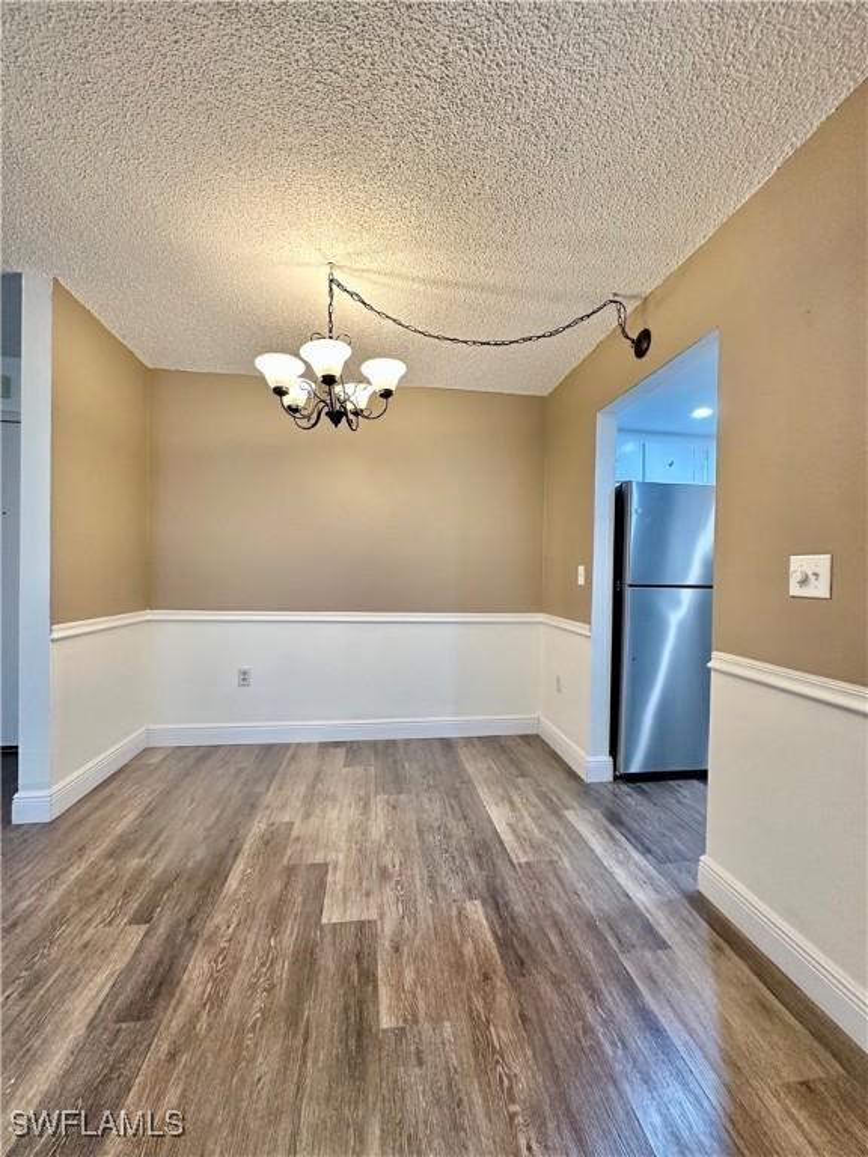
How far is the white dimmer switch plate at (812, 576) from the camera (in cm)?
131.3
